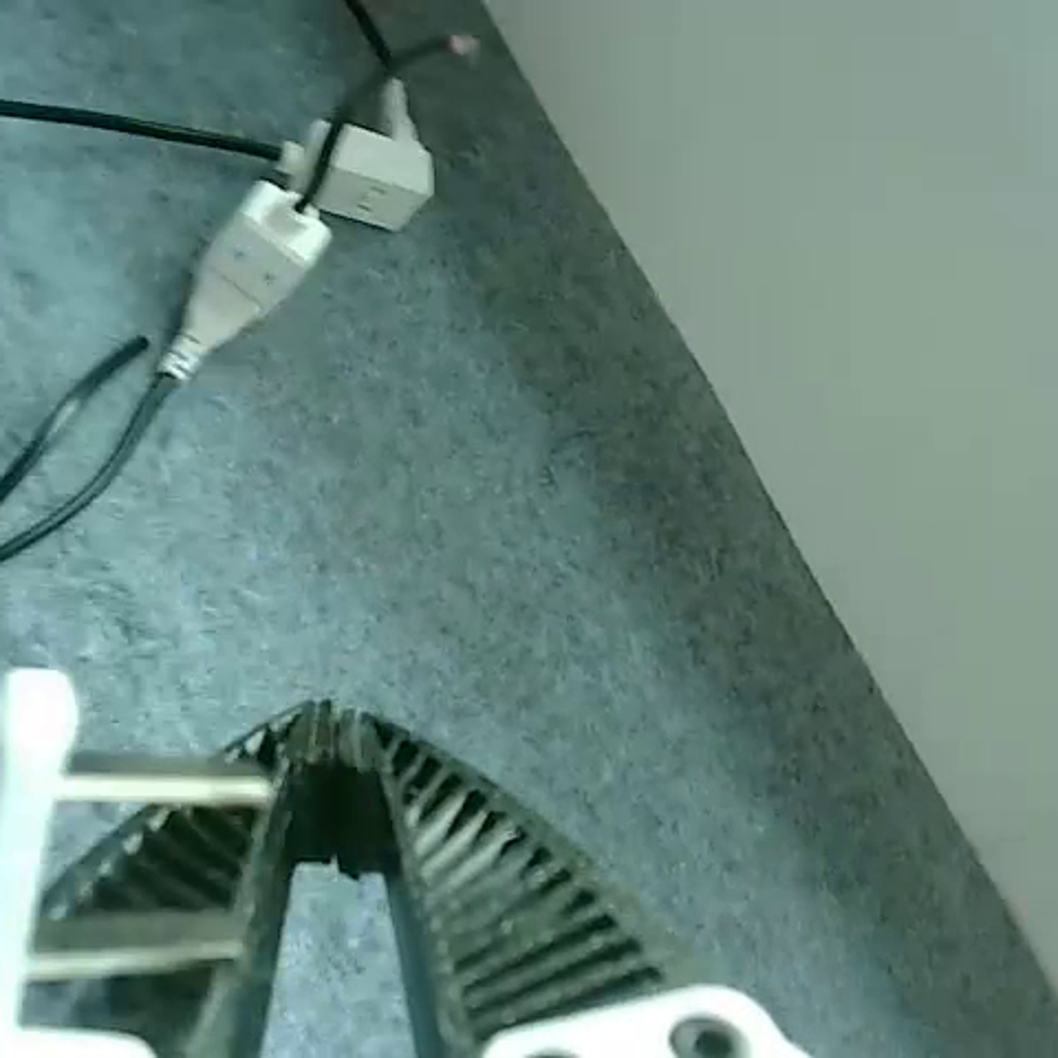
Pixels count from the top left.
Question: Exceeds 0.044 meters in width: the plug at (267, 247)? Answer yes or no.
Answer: No.

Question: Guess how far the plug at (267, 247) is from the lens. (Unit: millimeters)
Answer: 323 millimeters.

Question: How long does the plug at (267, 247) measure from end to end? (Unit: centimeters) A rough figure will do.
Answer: 7 centimeters.

